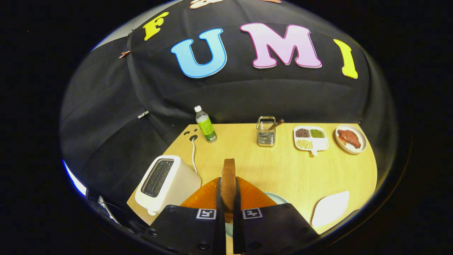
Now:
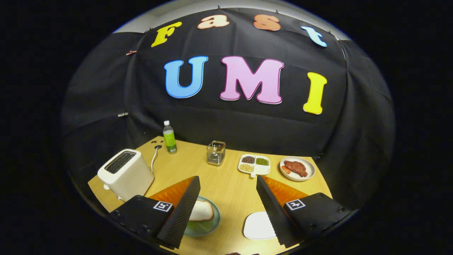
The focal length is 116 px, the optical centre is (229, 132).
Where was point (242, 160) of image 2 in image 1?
[296, 134]
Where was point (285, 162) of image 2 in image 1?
[339, 132]
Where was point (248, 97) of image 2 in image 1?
[286, 62]
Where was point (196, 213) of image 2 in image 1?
hidden
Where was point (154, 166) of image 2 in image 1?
[197, 163]
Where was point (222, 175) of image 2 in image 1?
[281, 158]
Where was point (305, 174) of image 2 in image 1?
[359, 145]
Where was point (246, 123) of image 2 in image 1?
[289, 92]
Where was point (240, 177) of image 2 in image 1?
[300, 157]
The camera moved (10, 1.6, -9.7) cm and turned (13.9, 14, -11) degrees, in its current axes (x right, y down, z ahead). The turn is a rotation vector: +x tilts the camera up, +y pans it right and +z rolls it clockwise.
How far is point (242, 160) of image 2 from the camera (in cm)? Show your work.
Same point in image 1: (296, 134)
Lens distortion: too large to triangulate
Estimated depth ≈ 59.7 cm
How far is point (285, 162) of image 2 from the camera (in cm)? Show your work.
Same point in image 1: (339, 132)
Lens distortion: too large to triangulate
Estimated depth ≈ 54.9 cm
